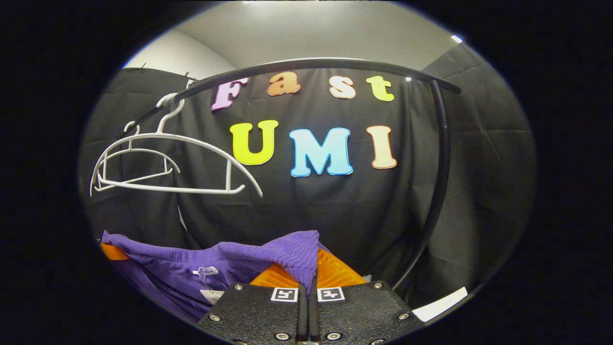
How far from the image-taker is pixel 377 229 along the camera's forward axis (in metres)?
0.981

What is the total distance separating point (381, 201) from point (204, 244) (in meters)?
1.423

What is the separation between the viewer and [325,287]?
7.4 centimetres

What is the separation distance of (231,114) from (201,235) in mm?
1081

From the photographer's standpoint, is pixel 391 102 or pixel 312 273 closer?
pixel 312 273

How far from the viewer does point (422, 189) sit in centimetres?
76.1

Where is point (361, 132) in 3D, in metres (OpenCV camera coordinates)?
(0.359, -0.327, 0.924)

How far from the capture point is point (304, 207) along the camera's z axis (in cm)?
92.9

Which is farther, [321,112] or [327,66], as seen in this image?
[321,112]

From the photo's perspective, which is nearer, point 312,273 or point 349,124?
point 312,273

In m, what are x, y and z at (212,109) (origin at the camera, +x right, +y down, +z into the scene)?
(-0.734, -0.587, 0.925)

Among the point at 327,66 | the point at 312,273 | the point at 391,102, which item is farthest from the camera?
the point at 391,102

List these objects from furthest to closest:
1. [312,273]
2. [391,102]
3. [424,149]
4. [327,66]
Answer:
[391,102] → [424,149] → [327,66] → [312,273]

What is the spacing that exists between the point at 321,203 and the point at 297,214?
168 millimetres

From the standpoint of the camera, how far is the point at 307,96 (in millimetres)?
931

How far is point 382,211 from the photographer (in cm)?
96.2

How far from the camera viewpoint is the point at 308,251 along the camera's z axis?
0.117 meters

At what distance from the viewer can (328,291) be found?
0.212 ft

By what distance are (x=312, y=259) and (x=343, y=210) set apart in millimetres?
876

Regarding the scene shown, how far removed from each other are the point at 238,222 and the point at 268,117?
32.57 inches

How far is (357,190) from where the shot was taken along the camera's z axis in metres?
0.929

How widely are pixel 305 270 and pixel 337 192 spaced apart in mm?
857

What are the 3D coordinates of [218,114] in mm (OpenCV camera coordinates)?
(-674, -529, 932)
